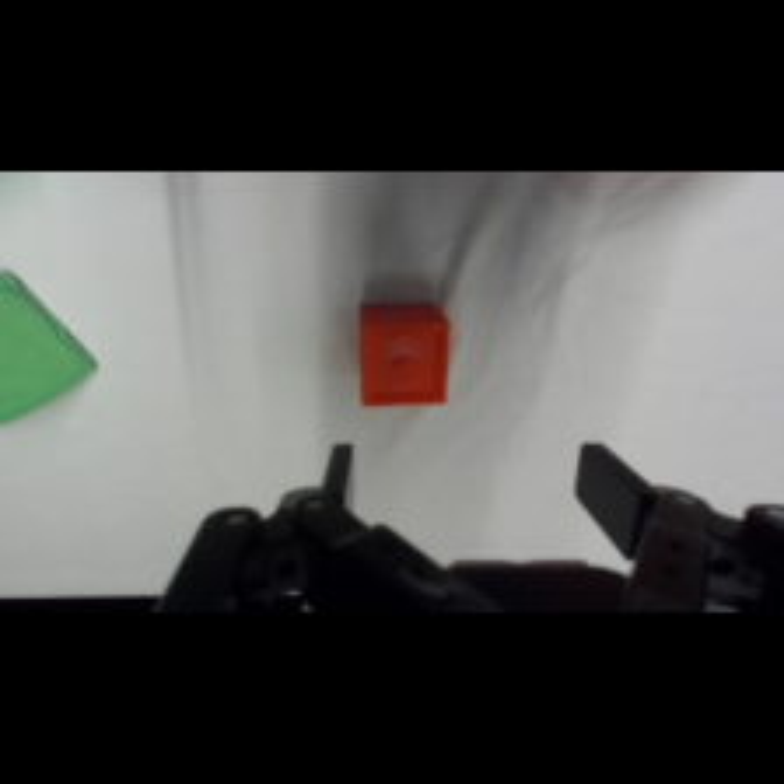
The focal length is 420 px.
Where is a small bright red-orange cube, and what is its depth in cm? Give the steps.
Pixel: (404, 355)
Opposite edges: (362, 355), (446, 355)
Size in the image = 446 - 362 = 84 px
Physical size ≈ 5.3 cm
Distance = focal length × physical size / size in the image = 420 × 5.3 / 84 = 26.5 cm
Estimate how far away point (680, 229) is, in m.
0.29
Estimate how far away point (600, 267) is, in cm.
30.1
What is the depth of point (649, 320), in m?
0.32
